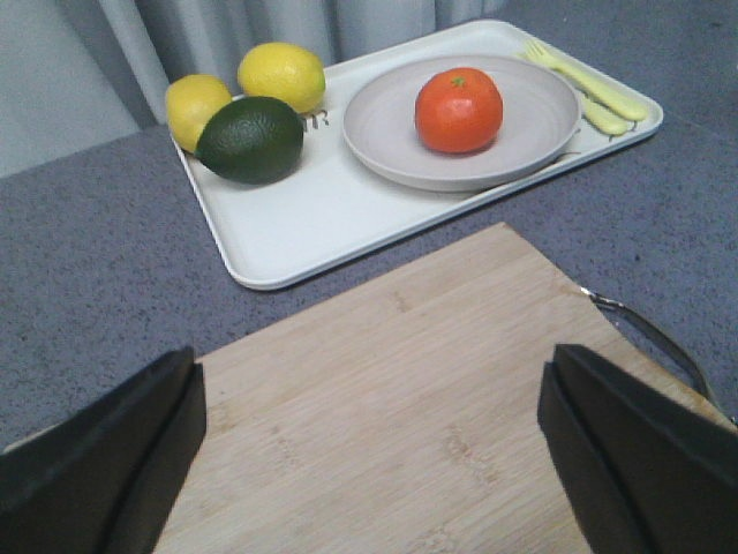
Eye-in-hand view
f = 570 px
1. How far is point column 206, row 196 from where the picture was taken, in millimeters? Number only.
465
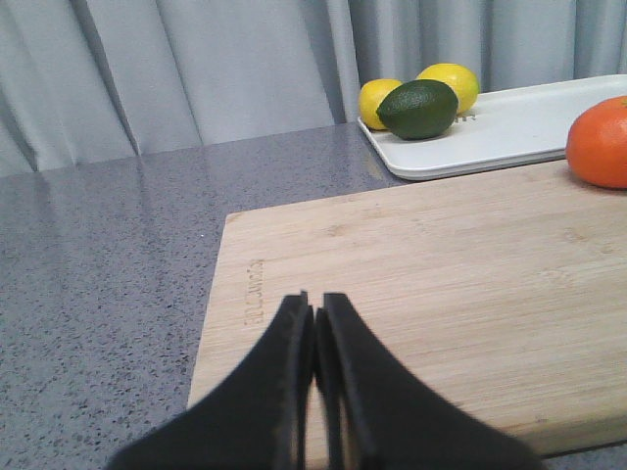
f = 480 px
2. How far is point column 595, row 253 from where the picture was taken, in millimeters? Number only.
256
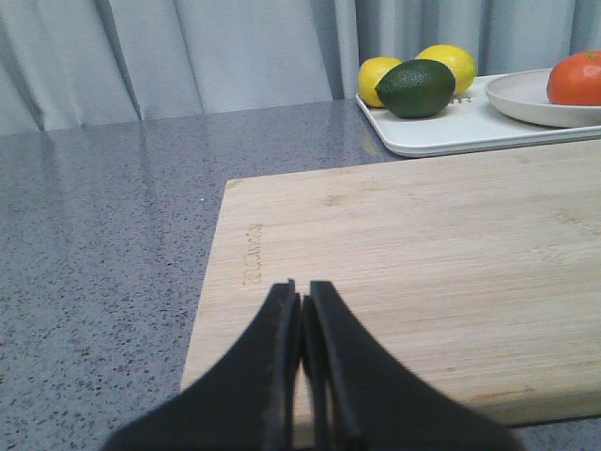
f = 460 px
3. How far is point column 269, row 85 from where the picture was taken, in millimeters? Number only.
644
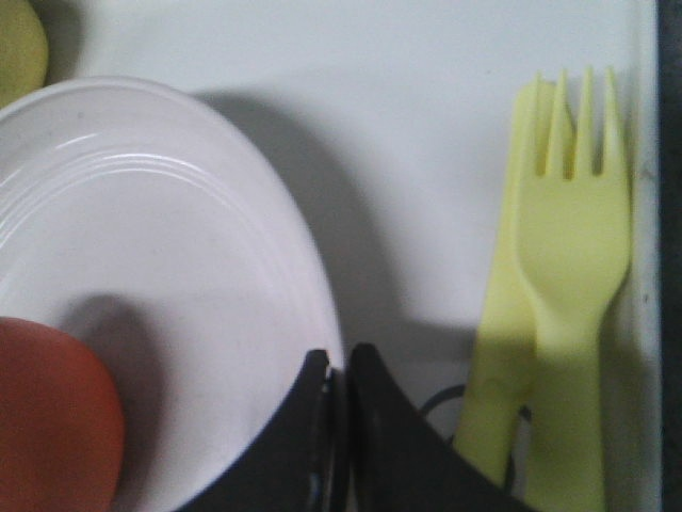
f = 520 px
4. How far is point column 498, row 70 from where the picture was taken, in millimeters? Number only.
137
